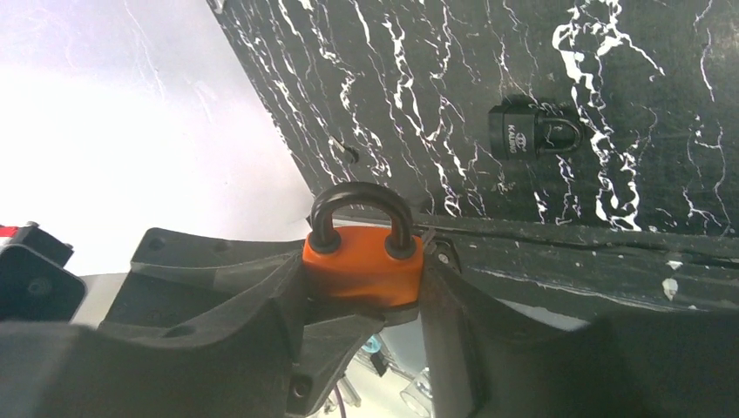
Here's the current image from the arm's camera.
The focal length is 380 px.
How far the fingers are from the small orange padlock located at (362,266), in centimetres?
~2.1 cm
